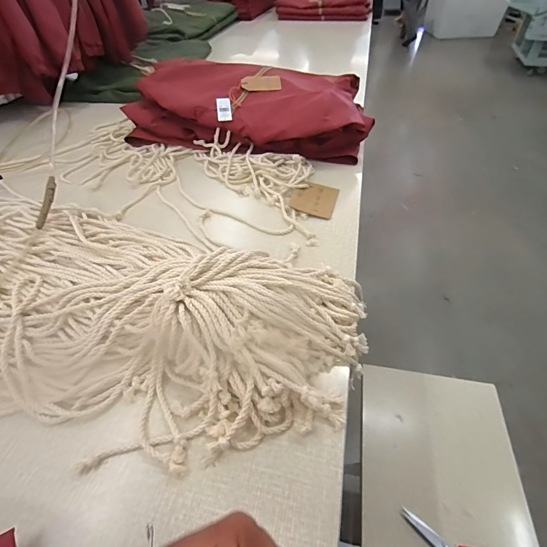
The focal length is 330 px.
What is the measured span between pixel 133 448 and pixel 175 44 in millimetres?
1604

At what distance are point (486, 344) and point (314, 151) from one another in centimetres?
106.3

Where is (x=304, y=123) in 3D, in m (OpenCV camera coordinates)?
(0.070, -0.334, 0.745)

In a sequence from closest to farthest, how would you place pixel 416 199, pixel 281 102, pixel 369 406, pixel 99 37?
pixel 369 406 < pixel 281 102 < pixel 99 37 < pixel 416 199

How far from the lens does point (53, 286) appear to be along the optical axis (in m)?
0.51

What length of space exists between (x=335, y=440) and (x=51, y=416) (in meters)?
0.34

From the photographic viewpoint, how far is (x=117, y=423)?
0.41 metres

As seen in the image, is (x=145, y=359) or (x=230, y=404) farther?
(x=145, y=359)

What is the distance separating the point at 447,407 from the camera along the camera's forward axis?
0.70 meters

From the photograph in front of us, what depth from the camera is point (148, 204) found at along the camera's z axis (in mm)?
706

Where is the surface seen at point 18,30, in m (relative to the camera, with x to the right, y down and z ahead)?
(-0.644, -0.614, 0.844)

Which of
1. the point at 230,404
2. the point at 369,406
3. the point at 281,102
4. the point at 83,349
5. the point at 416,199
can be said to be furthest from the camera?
the point at 416,199

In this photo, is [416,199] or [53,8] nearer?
[53,8]

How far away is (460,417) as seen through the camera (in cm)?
68.3

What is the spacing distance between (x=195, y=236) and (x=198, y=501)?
427 mm

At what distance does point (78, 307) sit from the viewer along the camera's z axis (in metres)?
0.49

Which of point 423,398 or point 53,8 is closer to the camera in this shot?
point 423,398

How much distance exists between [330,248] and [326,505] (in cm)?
39.1

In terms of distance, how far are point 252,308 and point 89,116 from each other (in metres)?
0.94

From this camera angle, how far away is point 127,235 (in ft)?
1.96

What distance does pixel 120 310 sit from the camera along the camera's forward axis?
0.47 metres

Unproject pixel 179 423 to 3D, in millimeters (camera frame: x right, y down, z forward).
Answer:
(-112, 180, 400)

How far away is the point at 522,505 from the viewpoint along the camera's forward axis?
0.57 m
